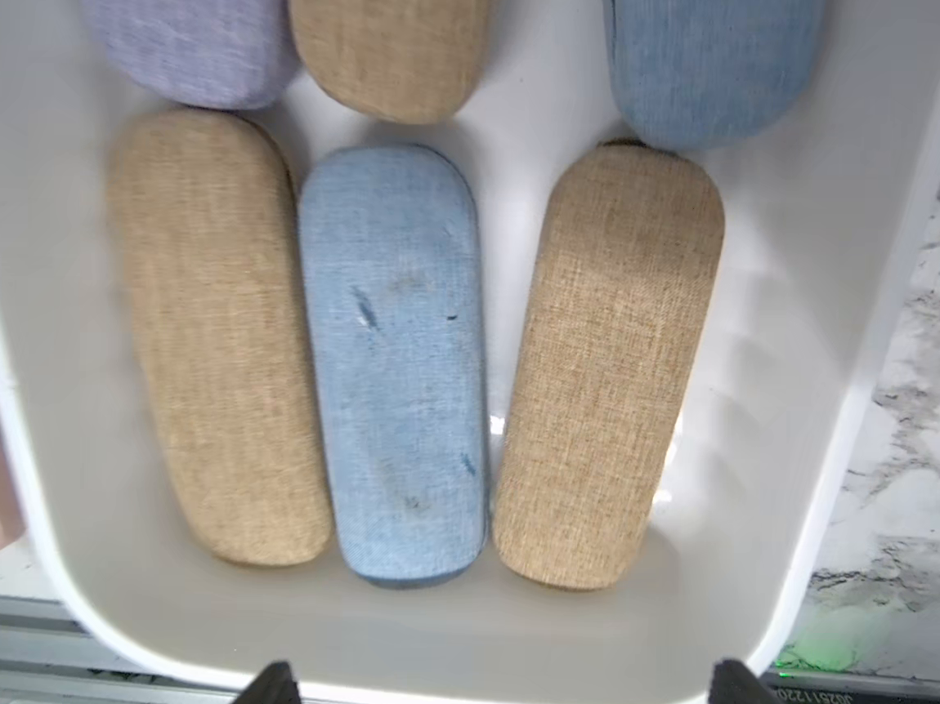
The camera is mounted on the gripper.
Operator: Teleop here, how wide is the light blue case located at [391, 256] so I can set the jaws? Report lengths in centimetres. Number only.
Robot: 6.0
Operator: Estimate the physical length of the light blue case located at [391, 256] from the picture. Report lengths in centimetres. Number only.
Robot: 15.3
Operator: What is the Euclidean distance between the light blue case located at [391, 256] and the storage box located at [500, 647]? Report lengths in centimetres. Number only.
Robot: 13.9
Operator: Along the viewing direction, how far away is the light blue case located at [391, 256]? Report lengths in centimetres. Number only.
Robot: 18.4
